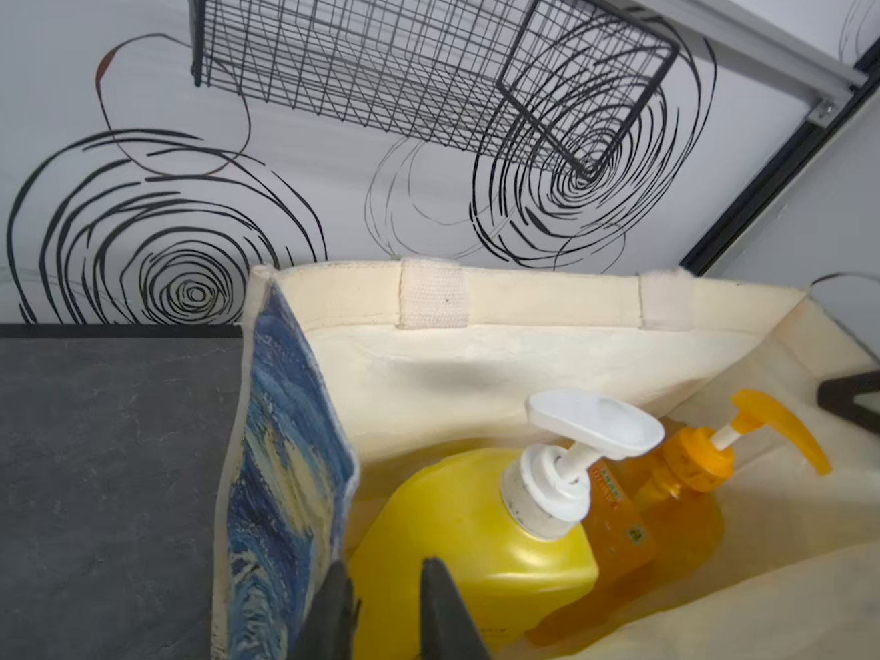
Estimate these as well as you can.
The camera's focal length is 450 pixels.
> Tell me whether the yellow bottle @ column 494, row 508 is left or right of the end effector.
right
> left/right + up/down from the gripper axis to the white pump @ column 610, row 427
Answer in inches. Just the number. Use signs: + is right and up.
(3.3, -0.8)
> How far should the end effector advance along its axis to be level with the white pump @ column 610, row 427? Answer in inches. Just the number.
2.8
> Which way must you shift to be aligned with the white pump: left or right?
right
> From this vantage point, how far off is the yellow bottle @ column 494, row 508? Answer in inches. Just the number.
8.2
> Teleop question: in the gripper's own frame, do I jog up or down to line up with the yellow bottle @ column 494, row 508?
down
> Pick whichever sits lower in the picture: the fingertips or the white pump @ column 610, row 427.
the fingertips
